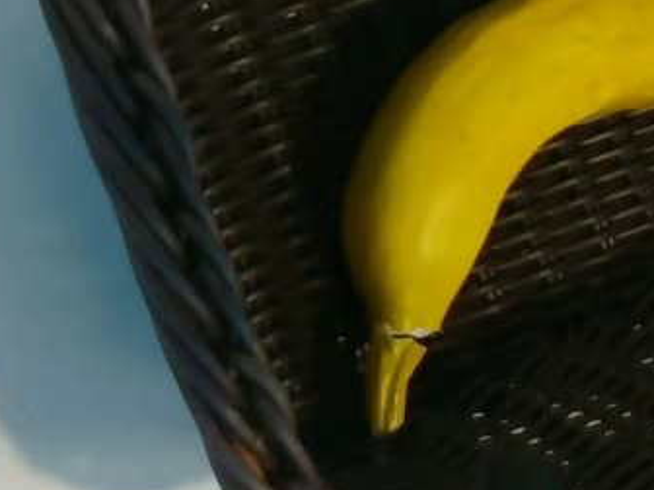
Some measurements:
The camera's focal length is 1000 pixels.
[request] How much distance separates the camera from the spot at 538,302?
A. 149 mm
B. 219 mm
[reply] B.
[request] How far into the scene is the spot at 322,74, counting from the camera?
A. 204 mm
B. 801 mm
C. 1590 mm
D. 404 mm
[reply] A.
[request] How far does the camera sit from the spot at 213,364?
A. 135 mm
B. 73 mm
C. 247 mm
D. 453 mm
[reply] A.
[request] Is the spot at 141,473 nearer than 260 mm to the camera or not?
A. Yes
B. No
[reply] A.
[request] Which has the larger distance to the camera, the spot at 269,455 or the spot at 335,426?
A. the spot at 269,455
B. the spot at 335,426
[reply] B.
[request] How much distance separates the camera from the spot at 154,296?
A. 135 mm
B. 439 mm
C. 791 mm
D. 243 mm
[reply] A.
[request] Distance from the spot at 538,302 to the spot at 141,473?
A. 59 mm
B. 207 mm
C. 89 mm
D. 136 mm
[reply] C.
